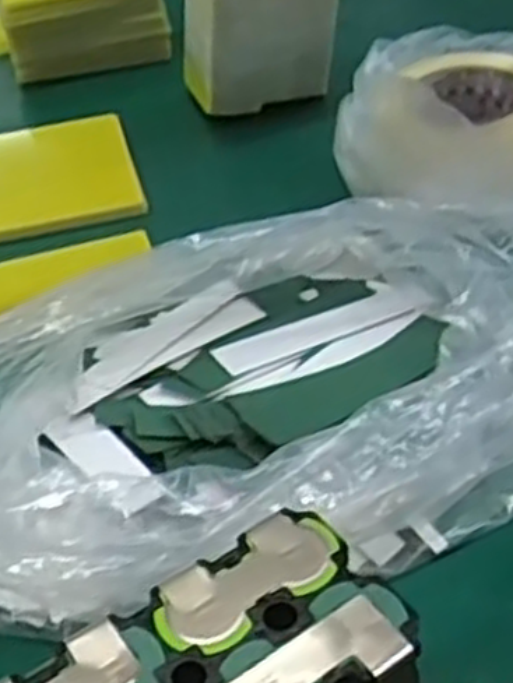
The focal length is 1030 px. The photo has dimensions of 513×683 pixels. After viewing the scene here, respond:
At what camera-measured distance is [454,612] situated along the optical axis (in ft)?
1.594

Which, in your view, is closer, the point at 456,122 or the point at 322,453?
the point at 322,453

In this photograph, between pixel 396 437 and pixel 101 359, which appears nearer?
pixel 396 437

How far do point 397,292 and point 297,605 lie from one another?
0.316m

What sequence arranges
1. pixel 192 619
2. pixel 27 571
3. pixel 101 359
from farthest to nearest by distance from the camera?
pixel 101 359
pixel 27 571
pixel 192 619

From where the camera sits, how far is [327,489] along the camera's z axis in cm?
44.8

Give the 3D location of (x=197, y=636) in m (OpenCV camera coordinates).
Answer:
(-0.018, 0.092, 0.321)

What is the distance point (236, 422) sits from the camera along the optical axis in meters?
0.507

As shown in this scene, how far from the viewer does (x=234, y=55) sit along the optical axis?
2.588ft

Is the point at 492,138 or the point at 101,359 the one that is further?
the point at 492,138

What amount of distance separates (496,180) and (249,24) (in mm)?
231

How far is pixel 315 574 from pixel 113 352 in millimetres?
268

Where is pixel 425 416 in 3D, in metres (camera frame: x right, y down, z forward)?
(0.078, 0.035, 0.476)

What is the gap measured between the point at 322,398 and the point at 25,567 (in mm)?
180

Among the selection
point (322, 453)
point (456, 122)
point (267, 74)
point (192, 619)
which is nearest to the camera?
point (192, 619)

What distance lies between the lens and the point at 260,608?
327mm

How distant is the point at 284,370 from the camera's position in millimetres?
564

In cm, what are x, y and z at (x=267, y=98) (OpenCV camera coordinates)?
(0.9, -19.6, 83.4)

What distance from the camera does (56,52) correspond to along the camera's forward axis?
0.885 m

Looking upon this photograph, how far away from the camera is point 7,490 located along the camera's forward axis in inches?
17.91

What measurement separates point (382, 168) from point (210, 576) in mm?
409

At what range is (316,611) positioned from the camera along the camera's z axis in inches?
12.78

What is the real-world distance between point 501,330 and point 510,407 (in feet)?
0.234
